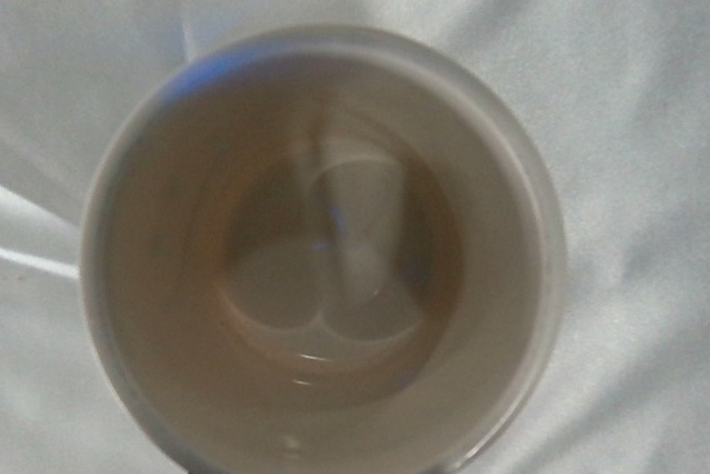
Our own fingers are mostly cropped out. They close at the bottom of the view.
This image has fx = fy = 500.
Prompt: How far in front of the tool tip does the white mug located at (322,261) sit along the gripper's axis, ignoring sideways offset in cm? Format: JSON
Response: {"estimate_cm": 1.2}

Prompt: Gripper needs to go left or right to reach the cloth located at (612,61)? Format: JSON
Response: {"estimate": "right"}

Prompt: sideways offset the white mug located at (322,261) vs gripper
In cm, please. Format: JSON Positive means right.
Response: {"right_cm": 0.8}

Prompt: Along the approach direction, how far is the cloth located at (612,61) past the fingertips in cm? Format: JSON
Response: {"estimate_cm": 2.5}

